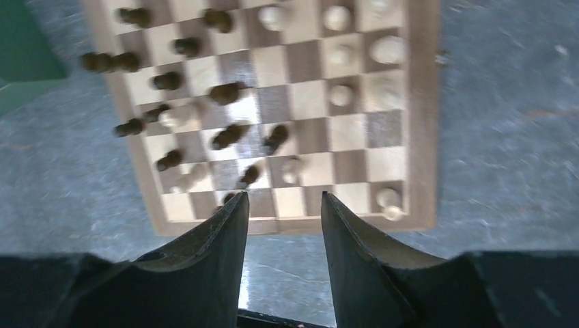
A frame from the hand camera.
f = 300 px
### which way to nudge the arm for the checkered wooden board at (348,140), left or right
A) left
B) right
B)

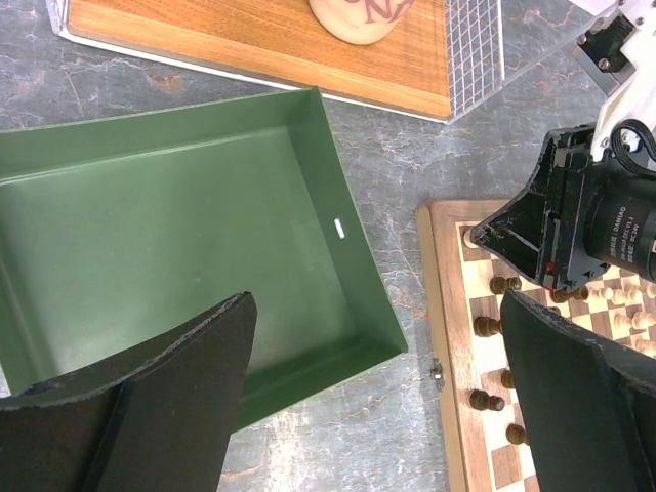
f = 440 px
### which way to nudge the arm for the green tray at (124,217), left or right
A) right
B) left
B)

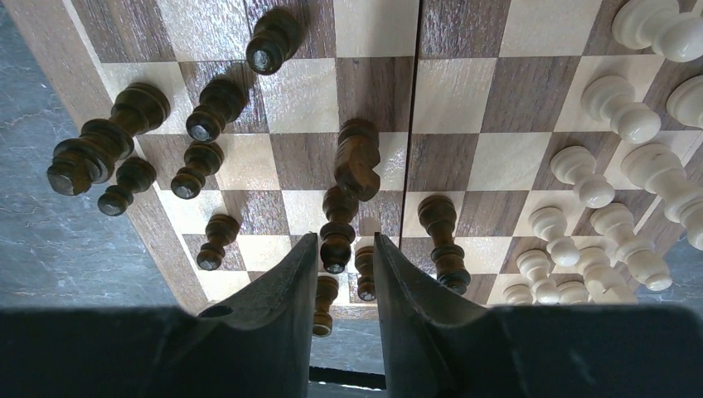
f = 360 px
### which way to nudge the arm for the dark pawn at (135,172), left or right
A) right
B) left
B)

